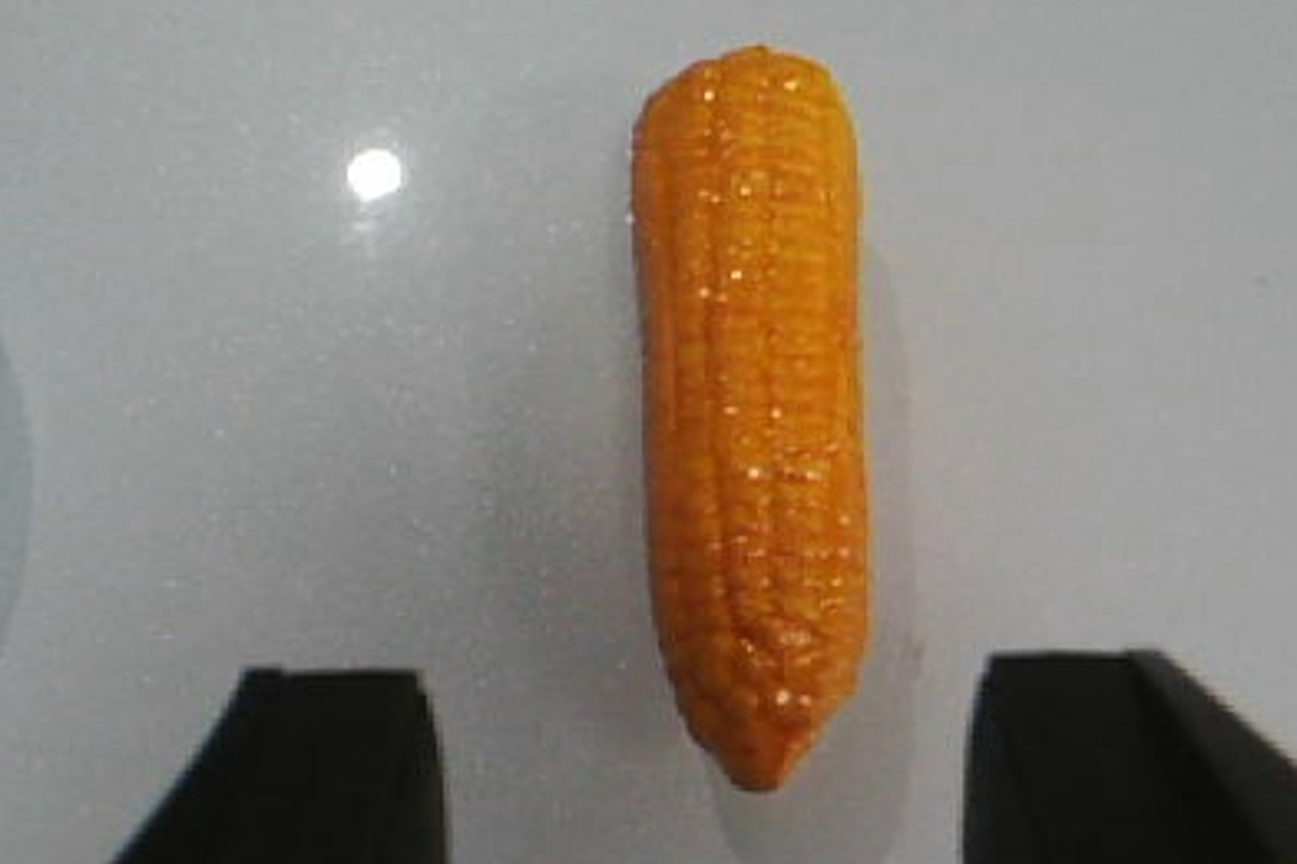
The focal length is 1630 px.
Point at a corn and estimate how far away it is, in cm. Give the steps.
Location: (749, 196)
Endpoints: (742, 51), (759, 789)
Size in the image = √((759 − 742)² + (789 − 51)²) = 738 px
Actual size ≈ 13.5 cm
Depth = focal length × actual size ÷ size in the image = 1630 × 13.5 ÷ 738 = 29.8 cm
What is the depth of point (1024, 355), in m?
0.328
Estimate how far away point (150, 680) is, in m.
0.306
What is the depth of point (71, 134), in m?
0.355
